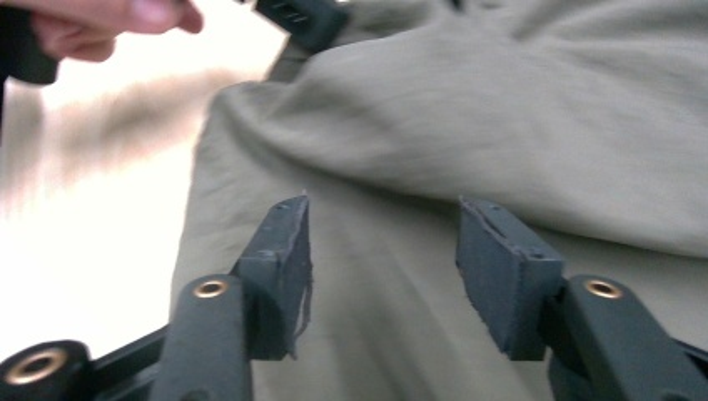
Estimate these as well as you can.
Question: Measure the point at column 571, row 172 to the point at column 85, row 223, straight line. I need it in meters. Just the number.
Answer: 0.202

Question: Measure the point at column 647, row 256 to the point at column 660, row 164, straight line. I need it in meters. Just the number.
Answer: 0.040

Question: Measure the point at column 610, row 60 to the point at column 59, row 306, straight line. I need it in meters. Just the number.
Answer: 0.261

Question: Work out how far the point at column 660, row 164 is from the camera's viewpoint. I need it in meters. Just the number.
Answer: 0.142

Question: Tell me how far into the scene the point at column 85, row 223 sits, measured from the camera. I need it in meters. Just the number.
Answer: 0.156

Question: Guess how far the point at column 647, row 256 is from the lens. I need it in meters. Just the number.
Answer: 0.129

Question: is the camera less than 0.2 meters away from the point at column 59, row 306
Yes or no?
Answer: Yes.

